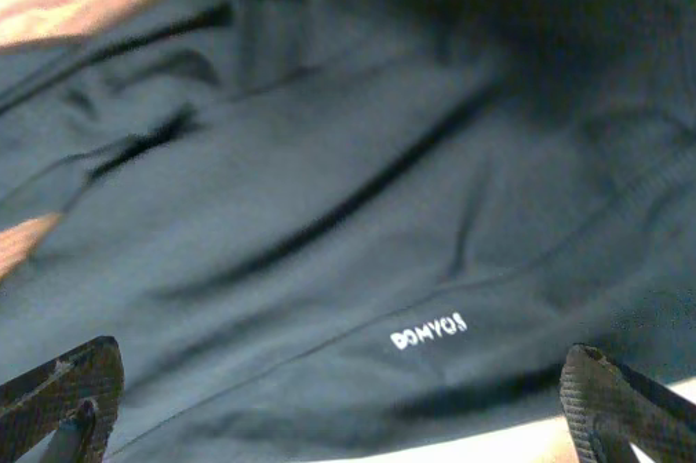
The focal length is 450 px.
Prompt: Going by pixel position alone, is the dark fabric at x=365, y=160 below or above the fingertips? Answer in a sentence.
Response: In the photo, the dark fabric at x=365, y=160 is above the fingertips.

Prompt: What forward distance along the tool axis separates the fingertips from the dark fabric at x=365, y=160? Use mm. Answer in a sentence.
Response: Moving straight along its axis, the tool tip reaches the level of the dark fabric at x=365, y=160 after 112mm.

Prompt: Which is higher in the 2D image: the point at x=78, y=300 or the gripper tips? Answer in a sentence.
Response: The point at x=78, y=300 is higher in the 2D image.

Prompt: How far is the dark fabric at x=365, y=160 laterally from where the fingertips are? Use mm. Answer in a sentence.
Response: The lateral offset of the dark fabric at x=365, y=160 from the gripper fingertips is 10mm right.

